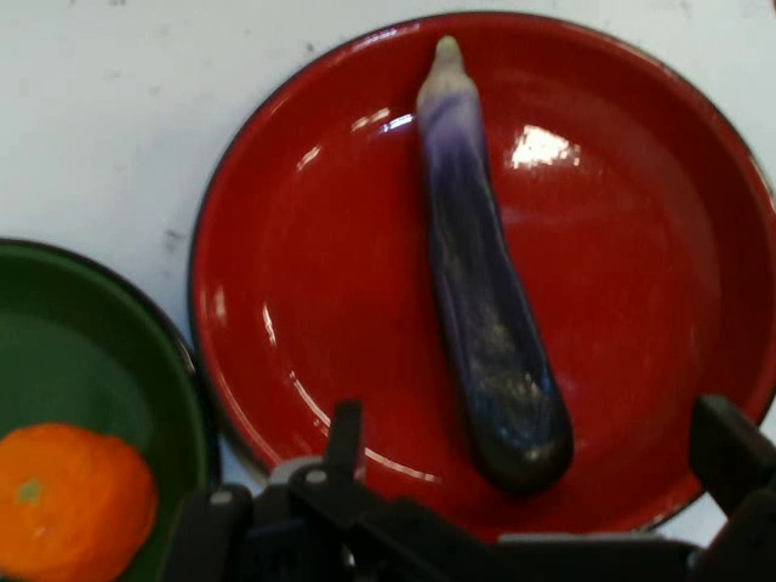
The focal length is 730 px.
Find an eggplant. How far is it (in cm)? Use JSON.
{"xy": [485, 303], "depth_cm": 28.7}
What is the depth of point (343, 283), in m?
0.333
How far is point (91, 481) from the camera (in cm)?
27.0
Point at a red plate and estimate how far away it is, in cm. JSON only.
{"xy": [304, 303], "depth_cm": 33.0}
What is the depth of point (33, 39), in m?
0.395
